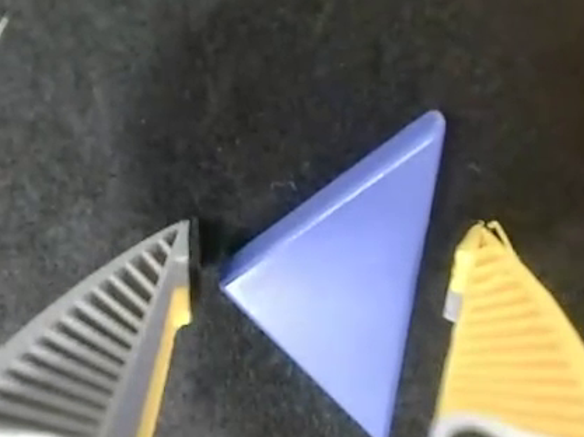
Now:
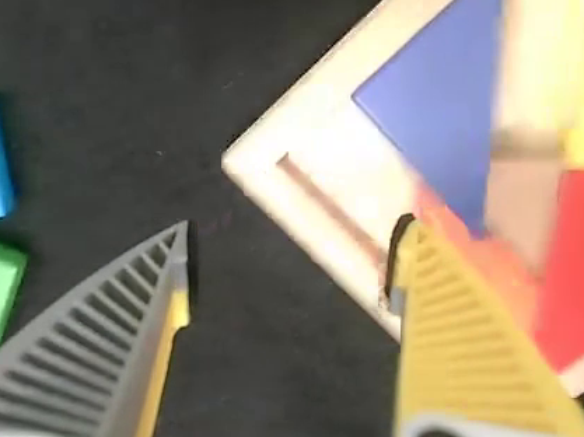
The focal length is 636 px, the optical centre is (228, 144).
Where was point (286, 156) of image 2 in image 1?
out of view
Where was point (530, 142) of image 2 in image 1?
out of view
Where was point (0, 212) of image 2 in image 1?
out of view
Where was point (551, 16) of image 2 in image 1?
out of view
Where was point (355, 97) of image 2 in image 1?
out of view
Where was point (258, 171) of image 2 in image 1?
out of view
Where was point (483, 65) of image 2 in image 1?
out of view
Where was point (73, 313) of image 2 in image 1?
on the gripper
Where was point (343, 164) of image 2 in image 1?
out of view
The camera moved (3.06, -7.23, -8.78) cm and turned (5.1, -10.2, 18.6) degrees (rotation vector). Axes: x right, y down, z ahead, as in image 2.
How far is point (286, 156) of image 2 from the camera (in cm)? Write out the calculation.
Match in image 1: out of view, so can't triangulate
Estimated depth ≈ 16.1 cm
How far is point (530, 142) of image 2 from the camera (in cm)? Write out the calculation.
Match in image 1: out of view, so can't triangulate
Estimated depth ≈ 15.6 cm
